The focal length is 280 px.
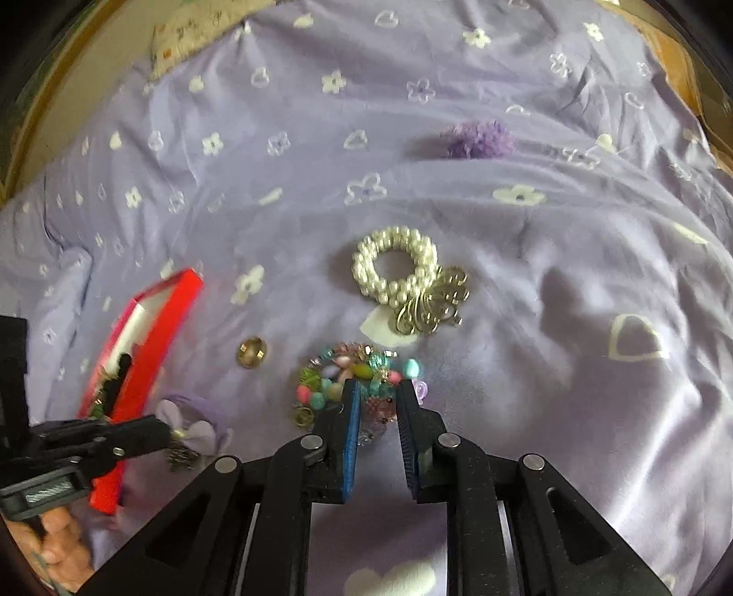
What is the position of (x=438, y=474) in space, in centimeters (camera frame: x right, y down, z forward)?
(1.9, 4.5, 6.9)

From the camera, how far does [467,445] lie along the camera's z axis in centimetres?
7.4

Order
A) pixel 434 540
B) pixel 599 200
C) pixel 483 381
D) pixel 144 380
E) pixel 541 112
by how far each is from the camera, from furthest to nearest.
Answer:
pixel 541 112 → pixel 144 380 → pixel 599 200 → pixel 483 381 → pixel 434 540

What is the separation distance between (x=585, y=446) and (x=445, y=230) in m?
0.154

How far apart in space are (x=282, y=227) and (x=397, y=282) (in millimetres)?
159

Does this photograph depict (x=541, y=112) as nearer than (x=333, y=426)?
No

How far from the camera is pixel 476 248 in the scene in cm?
16.6

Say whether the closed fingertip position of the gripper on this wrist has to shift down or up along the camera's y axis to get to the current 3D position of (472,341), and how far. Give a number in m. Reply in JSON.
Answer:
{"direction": "up", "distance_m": 0.023}

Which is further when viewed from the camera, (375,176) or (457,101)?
(457,101)

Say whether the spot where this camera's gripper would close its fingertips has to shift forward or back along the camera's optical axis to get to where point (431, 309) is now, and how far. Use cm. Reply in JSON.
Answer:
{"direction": "forward", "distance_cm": 2.6}

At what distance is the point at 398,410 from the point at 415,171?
9.12 inches

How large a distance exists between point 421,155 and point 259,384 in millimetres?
282

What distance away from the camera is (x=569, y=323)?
12.0 cm

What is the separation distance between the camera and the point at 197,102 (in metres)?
0.342

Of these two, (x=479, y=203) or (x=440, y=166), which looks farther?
(x=440, y=166)

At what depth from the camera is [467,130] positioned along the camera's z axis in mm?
227

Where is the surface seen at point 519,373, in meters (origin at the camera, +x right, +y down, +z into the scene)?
(0.068, 0.027, 0.117)

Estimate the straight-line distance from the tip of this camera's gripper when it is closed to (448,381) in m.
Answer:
0.035

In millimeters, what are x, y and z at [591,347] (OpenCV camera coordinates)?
(106, 16, 105)

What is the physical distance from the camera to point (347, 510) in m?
0.100

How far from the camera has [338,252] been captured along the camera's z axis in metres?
0.214

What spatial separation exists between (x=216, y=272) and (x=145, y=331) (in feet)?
0.499

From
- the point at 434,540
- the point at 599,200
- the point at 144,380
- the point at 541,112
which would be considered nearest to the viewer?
the point at 434,540

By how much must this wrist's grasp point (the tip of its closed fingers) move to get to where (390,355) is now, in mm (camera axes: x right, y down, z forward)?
(8, -15, 17)

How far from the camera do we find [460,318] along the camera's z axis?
0.483ft

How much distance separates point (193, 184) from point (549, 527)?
2.023ft

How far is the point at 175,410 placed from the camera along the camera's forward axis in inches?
5.24
